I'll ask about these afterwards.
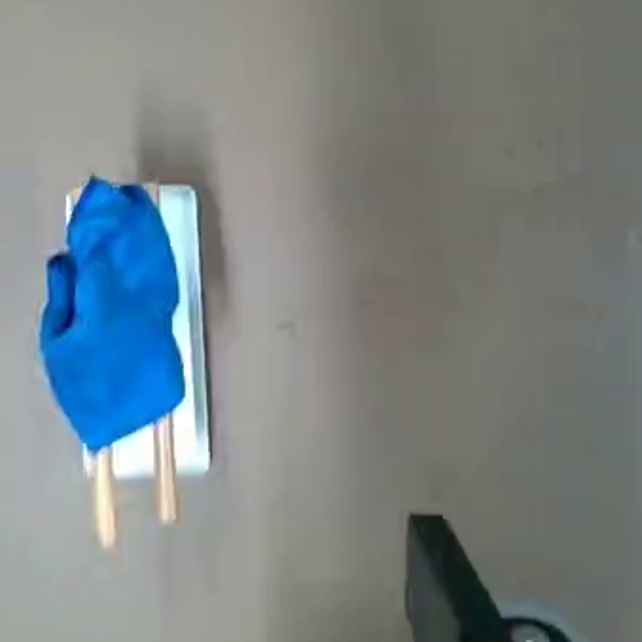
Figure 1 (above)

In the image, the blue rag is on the left.
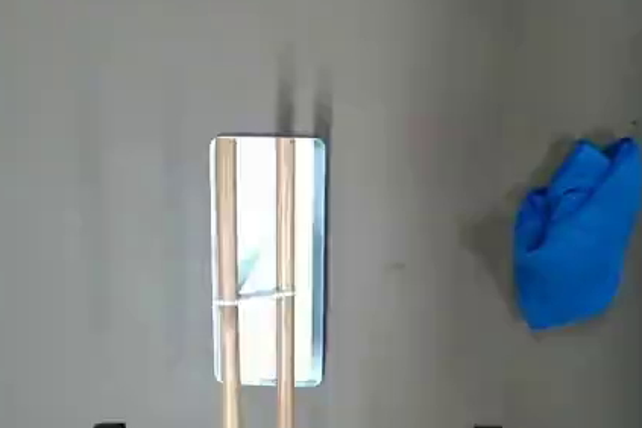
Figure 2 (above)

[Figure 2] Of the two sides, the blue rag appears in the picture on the right.
